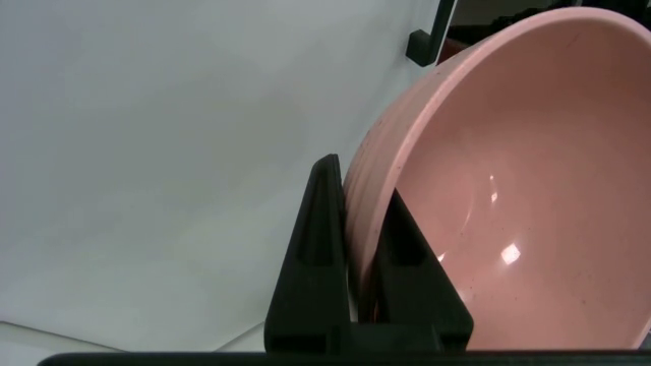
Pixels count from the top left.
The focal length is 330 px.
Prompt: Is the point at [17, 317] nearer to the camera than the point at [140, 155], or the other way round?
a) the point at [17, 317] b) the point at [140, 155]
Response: b)

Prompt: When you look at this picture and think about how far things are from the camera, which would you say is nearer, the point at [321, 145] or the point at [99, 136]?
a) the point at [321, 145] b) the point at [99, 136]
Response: b)

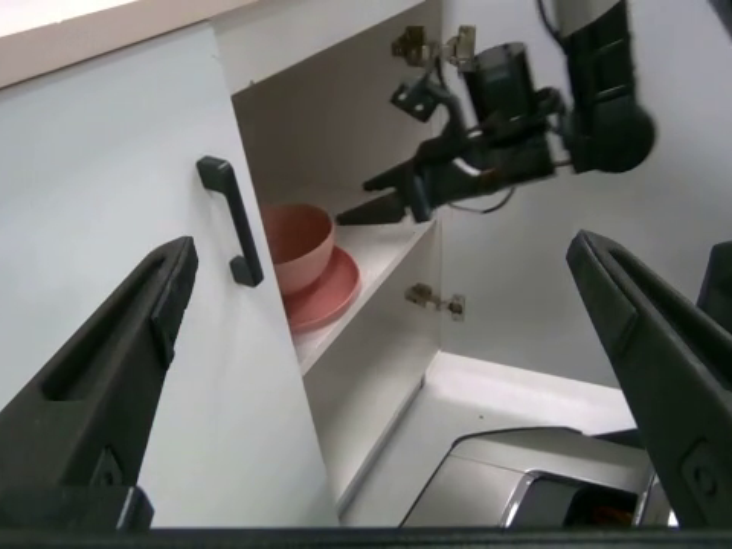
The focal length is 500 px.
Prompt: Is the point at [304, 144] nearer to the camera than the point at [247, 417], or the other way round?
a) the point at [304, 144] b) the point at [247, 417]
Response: b)

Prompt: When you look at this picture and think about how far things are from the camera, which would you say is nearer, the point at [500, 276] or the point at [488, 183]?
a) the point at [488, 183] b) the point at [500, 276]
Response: a)

